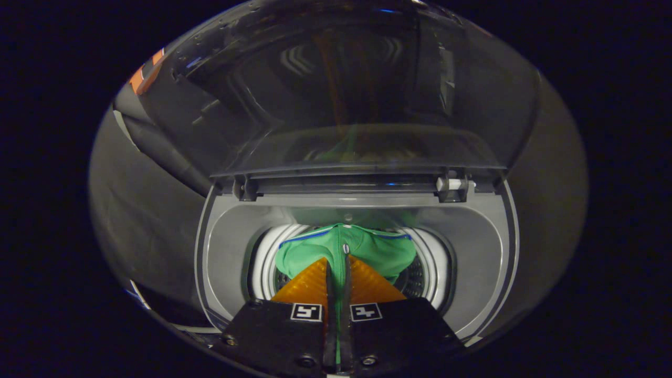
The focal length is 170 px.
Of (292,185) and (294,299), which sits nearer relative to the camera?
(294,299)

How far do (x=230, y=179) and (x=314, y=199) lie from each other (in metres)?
0.126

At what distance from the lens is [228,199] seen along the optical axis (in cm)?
20.2

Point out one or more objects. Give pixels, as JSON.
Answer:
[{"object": "green garment", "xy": [367, 250]}, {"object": "grey top-loading washing machine", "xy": [231, 242]}]

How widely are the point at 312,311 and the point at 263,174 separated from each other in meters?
0.158

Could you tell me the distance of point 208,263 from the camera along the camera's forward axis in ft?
0.483

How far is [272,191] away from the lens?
193 mm

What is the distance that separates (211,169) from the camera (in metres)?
0.176

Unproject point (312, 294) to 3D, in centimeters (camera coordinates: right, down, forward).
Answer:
(-1.6, 6.7, 7.8)

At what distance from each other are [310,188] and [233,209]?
11.8 centimetres

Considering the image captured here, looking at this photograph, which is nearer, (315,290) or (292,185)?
(315,290)

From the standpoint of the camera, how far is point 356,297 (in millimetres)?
74

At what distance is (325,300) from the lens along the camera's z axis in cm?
7.3

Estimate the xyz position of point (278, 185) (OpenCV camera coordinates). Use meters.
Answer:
(-0.074, -0.008, 0.191)

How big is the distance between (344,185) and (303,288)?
0.377ft

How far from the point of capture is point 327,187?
0.173 metres

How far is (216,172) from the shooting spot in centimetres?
18.0

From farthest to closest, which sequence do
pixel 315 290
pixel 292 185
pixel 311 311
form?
pixel 292 185 > pixel 315 290 > pixel 311 311
